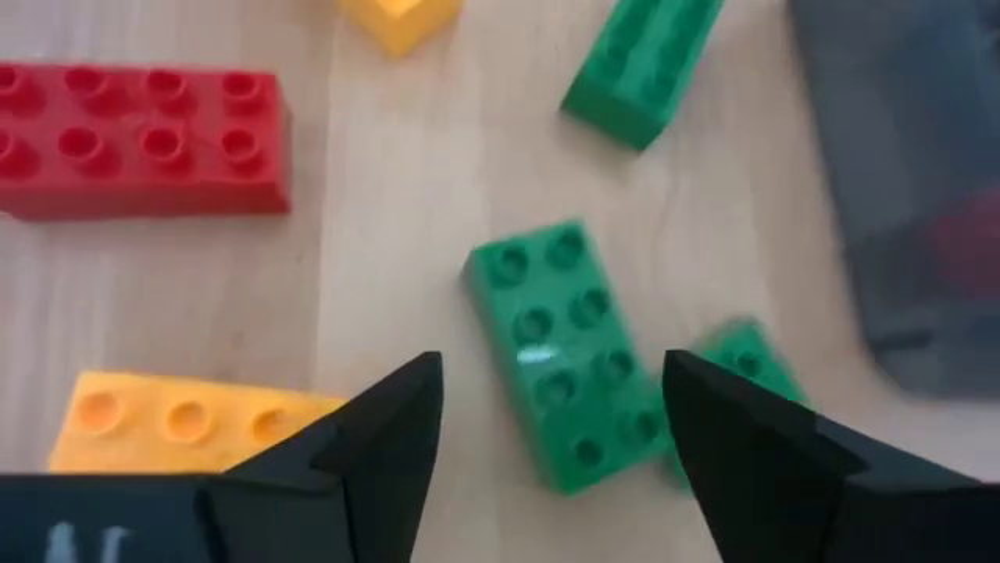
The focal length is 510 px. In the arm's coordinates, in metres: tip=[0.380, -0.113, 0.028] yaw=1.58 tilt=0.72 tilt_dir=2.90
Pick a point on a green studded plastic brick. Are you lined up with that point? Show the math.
Green studded plastic brick: pixel (564, 352)
Where the gripper would land if lowered straight down: (537, 378)
Offset right in the picture: about 0.007 m
Offset up in the picture: about 0.007 m
Picture right, in the arm's axes = (cos(yaw), sin(yaw)) = (cos(1.58), sin(1.58)) = (-0.009, 1.000)
Picture up, in the arm's axes = (-sin(yaw), cos(yaw)) = (-1.000, -0.009)
Move = offset right * picture right + offset up * picture up = 0.007 * (-0.009, 1.000) + 0.007 * (-1.000, -0.009) = (-0.007, 0.007) m
New position = tip + move = (0.380, -0.113) + (-0.007, 0.007) = (0.373, -0.106) m
Distance to move = sqrt((-0.007)^2 + 0.007^2) = 0.010 m
Lined up (within 0.02 m)? 0.010 < 0.02, so yes
